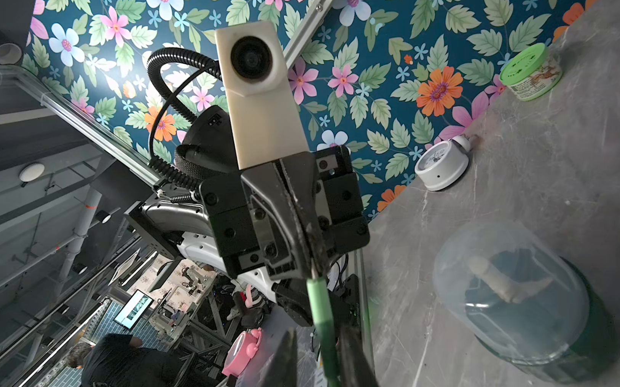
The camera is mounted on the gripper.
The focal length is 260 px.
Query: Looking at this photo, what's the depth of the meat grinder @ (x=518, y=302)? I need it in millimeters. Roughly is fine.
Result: 171 mm
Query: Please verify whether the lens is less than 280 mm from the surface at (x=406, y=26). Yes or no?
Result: no
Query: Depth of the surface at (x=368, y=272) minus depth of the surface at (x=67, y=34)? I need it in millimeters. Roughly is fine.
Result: -103 mm
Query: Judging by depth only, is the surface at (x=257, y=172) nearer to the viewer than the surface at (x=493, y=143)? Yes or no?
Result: yes
